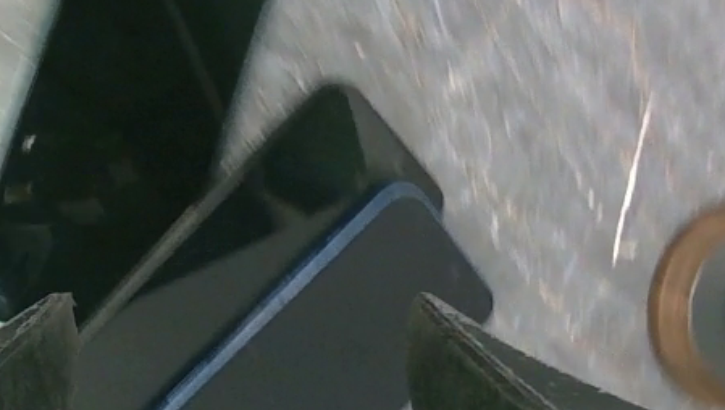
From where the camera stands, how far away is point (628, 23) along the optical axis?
307mm

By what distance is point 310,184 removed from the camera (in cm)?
24.6

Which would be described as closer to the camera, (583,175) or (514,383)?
(514,383)

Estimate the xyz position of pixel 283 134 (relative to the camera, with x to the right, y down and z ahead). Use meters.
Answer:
(-0.028, -0.024, 0.243)

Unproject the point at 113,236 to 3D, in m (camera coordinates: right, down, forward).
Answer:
(-0.084, 0.011, 0.227)

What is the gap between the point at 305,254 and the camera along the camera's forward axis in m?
0.25

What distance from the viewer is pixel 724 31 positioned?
0.33 metres

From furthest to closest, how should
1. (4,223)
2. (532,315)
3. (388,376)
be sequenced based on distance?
(532,315) → (388,376) → (4,223)

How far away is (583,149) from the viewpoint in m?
0.30

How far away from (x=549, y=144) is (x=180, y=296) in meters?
0.16

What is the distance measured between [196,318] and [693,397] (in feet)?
0.72

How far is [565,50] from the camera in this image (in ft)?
0.97

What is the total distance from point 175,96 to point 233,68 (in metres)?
0.02

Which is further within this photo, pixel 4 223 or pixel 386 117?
pixel 386 117

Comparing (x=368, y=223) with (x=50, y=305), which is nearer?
(x=50, y=305)

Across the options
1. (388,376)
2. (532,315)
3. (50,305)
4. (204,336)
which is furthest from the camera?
(532,315)

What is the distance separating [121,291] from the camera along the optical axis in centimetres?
22.6

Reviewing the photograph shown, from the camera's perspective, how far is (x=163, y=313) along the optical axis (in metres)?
0.23

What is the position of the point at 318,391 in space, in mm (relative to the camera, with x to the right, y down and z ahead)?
(-16, 66, 246)

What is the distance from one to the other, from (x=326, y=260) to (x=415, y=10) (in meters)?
0.10

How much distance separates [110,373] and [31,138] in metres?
0.08

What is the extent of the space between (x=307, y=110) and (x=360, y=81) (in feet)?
0.10

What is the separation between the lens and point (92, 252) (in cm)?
22.4
